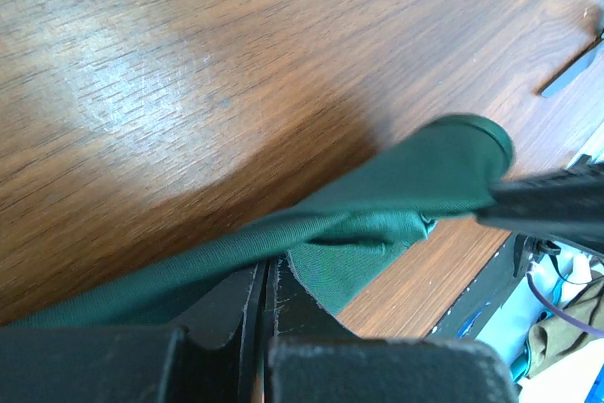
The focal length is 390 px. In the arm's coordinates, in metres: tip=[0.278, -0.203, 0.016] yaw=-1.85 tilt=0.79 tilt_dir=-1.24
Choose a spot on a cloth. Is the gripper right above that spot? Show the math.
Cloth: at (347, 231)
Going straight down, the gripper lands at: (256, 242)
Gap right in the picture ≈ 0.023 m
Gap up in the picture ≈ 0.009 m
Picture right, in the arm's axes = (cos(yaw), sin(yaw)) = (cos(-1.85), sin(-1.85)) = (-0.276, -0.961)
Picture up, in the arm's axes = (-sin(yaw), cos(yaw)) = (0.961, -0.276)
Move = gap right · picture right + gap up · picture up = 0.023 · (-0.276, -0.961) + 0.009 · (0.961, -0.276) = (0.002, -0.025) m
Goal = tip + move = (0.278, -0.203) + (0.002, -0.025) = (0.280, -0.228) m
Distance to move = √(0.002² + (-0.025)²) = 0.025 m
Lined up (within 0.02 m)? 0.025 ≥ 0.02, so no
